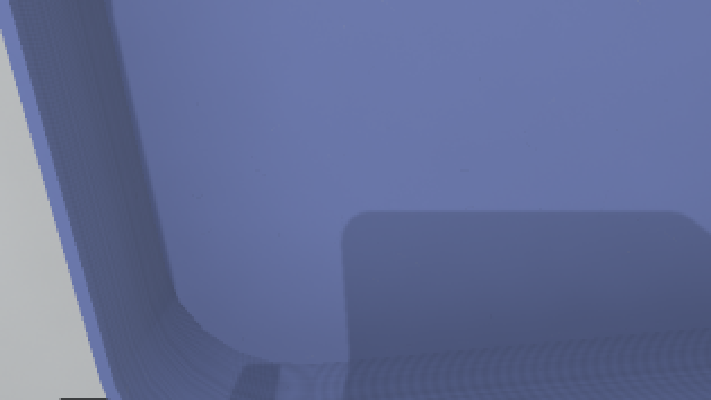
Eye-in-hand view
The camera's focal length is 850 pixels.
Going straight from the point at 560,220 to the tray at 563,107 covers 2.7 cm.
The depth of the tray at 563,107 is 18.1 cm.
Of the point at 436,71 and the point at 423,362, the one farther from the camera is the point at 423,362.
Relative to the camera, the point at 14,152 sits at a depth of 19.1 cm.
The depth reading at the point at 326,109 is 18.2 cm.
